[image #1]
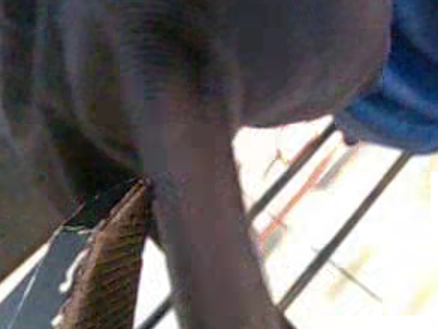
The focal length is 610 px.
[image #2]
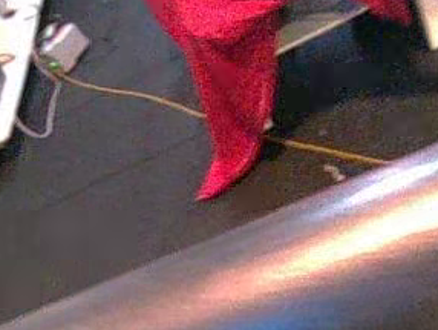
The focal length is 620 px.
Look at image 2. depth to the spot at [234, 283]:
63 millimeters
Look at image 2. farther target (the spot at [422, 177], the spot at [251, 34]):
the spot at [251, 34]
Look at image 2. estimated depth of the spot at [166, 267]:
66 millimeters
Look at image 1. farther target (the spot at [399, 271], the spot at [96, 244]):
the spot at [399, 271]
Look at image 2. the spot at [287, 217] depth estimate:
64 millimeters
